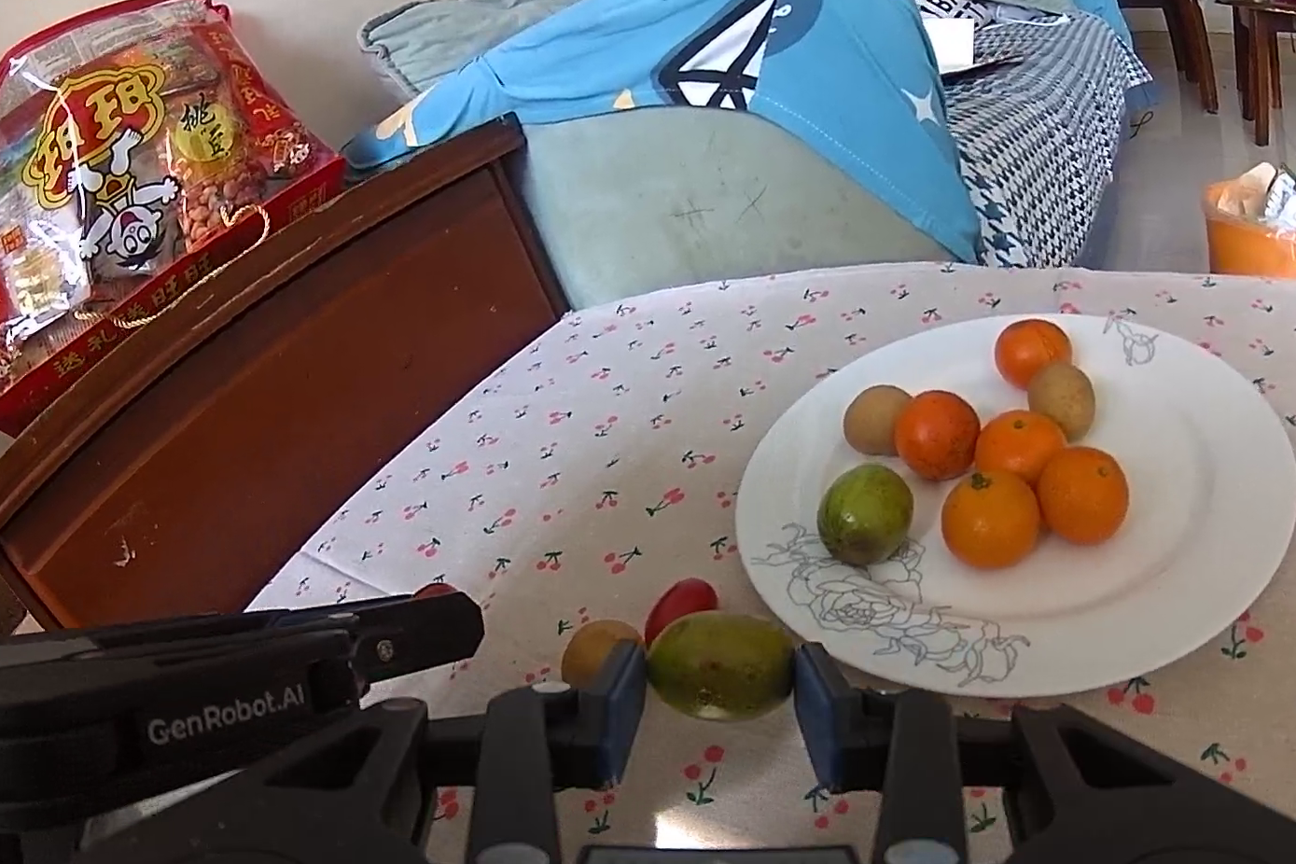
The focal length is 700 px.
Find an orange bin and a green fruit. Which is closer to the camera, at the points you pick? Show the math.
Orange bin: at (1240, 247), depth ≈ 52.2 cm
Green fruit: at (717, 664), depth ≈ 13.3 cm
Comparison: 13.3 < 52.2
Closer to the camera: green fruit
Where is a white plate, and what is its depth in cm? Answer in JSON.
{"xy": [1075, 618], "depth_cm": 17.3}
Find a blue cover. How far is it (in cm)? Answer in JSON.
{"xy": [784, 24], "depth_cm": 31.6}
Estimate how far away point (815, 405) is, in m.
0.294
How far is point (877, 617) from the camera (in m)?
0.195
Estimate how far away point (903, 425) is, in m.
0.235
